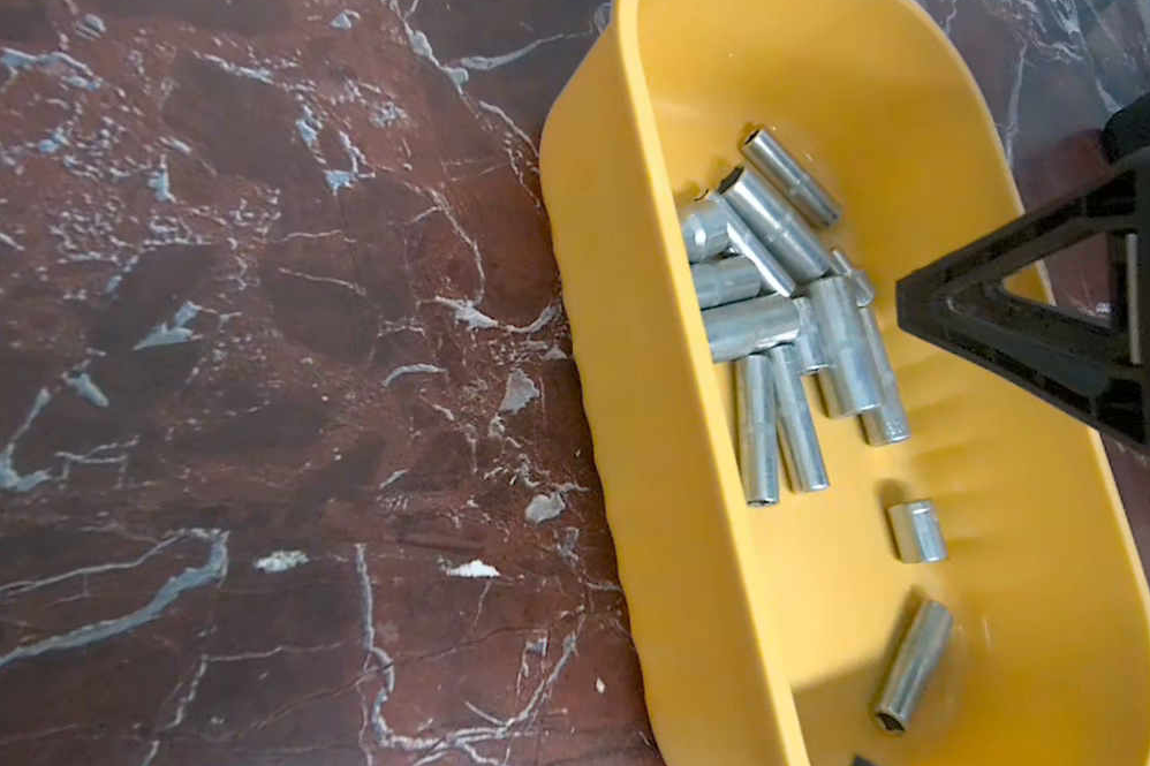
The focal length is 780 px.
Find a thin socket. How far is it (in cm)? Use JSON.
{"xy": [758, 148], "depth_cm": 29.6}
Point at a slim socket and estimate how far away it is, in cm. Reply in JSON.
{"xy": [796, 425], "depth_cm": 26.3}
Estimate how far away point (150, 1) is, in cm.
20.2
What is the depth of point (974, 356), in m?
0.225
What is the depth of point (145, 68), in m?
0.197
